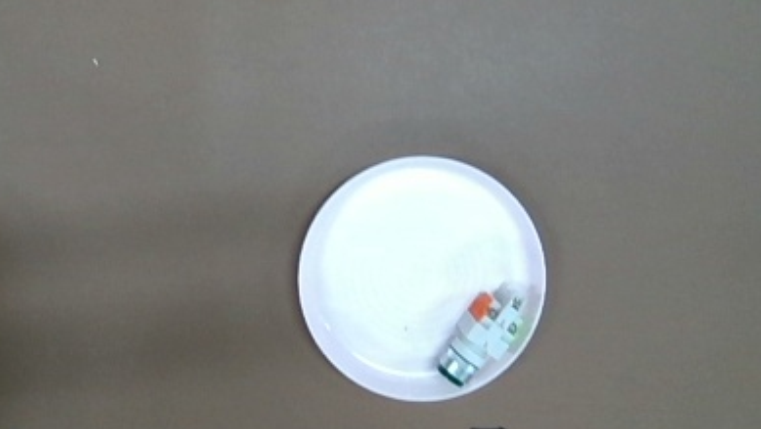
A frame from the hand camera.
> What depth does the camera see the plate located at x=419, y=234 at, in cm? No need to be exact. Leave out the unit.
58
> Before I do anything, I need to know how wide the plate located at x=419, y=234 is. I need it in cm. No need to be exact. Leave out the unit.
18
